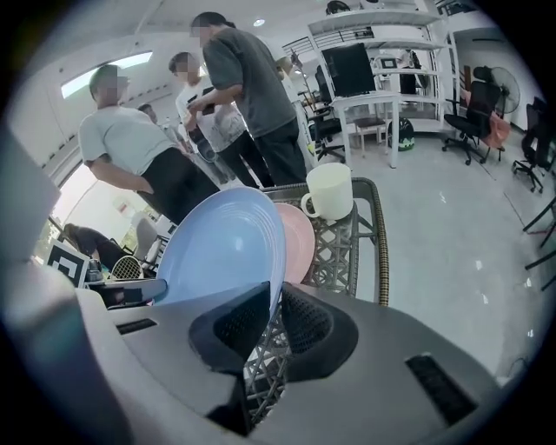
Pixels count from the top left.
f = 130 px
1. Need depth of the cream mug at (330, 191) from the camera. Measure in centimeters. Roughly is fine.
21 cm
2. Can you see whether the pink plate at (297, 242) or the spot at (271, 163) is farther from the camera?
the spot at (271, 163)
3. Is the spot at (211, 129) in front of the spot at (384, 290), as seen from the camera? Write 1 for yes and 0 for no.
0
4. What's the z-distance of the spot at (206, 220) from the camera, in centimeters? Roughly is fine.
20 cm
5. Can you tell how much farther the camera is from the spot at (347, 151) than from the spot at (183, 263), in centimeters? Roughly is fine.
98 cm
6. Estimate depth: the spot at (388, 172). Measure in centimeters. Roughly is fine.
105 cm
